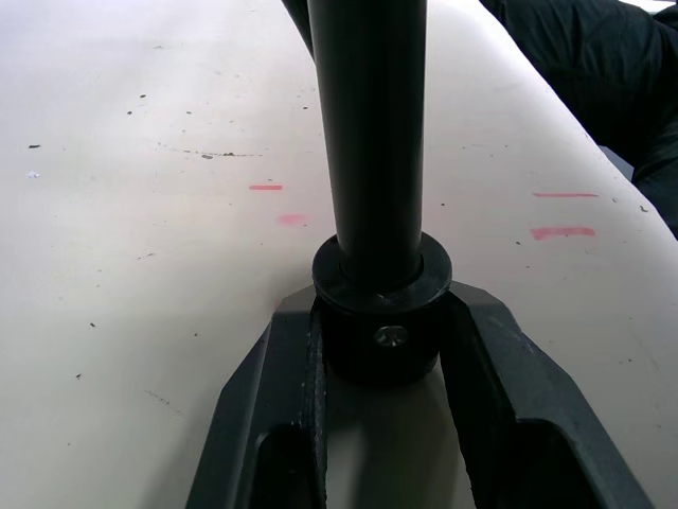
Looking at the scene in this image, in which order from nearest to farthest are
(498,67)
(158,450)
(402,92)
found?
(402,92)
(158,450)
(498,67)

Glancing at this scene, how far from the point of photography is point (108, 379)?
0.093 m

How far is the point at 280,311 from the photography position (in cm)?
7.9

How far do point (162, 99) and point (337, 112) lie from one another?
0.154 meters

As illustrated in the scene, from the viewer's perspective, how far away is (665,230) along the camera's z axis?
13.3 cm

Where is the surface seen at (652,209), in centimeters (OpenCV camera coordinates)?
(10.8, -1.6, 14.1)

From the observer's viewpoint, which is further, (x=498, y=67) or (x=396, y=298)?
(x=498, y=67)

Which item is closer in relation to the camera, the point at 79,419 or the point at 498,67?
the point at 79,419

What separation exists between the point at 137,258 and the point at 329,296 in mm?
70

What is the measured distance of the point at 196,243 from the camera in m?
0.124

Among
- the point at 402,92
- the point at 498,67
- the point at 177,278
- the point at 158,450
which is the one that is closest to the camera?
the point at 402,92

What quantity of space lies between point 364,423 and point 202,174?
0.104 m

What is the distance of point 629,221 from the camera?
13.7cm

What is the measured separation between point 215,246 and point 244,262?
1.2cm

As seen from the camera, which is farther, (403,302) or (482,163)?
(482,163)

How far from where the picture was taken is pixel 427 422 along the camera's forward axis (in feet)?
0.292

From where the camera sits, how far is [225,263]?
0.118 meters

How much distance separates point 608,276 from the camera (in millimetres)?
119

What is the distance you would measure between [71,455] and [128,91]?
0.165 m

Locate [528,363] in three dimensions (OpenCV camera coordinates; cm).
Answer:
(2.9, 1.6, 6.4)

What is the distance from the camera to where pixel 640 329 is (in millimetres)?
105

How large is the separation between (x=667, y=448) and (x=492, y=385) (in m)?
0.054

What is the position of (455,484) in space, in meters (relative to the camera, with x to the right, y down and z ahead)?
(0.023, 0.044, 0.080)
